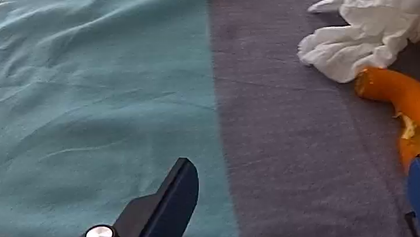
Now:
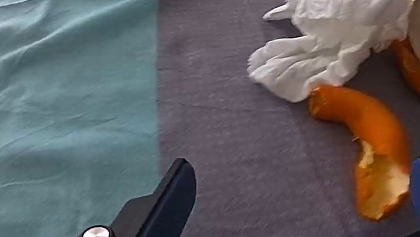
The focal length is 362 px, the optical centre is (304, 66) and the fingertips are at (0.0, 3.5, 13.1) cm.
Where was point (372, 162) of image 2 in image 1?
[413, 134]
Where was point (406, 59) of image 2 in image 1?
out of view
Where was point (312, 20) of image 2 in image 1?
[360, 9]
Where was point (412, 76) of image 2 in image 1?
out of view
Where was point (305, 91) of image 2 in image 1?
[352, 72]
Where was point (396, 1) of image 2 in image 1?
out of view
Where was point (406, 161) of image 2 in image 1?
out of view
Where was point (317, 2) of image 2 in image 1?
out of view
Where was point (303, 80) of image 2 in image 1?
[351, 63]
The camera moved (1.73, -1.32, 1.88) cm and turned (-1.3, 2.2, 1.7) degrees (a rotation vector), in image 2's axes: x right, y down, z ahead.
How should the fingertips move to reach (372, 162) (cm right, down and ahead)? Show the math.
Match in image 1: (413, 134)
Lens distortion: small
Corrected for the turn = (413, 134) rotated by (1.3, -2.2, -1.7) degrees = (399, 122)
Disparity in y = 122 - 162 = -40 px
Pixels from centre = 122 - 66 = 56 px
Depth = (focal length * move down - pixels from centre * move ahead) / disparity = (362 * (-1.32) - 56 * 1.88) / (-40) = (-477.84 - 105.28) / (-40) = -583.12 / (-40) = 14.6 cm
Right of the camera = (x - centre x) * depth / focal length = (372 - 304) * 14.6 / 362 = 2.7 cm
Down from the camera = (y - centre y) * depth / focal length = (162 - 66) * 14.6 / 362 = 3.9 cm
Offset = (right, down, depth) - fingertips = (2.7, 3.9, 14.6) - (0.0, 3.5, 13.1) = (2.7, 0.4, 1.5) cm
Would closing now pinch that exact spot? maybe
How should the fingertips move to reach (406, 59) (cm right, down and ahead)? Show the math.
Match in image 1: out of view, so can't triangulate
Depth by eye ≈ 19.2 cm
Right of the camera ≈ 5.6 cm
Down from the camera ≈ -0.4 cm
Offset = (right, down, depth) - fingertips = (5.6, -0.4, 19.2) - (0.0, 3.5, 13.1) = (5.6, -3.9, 6.1) cm
Would closing now pinch that exact spot? no
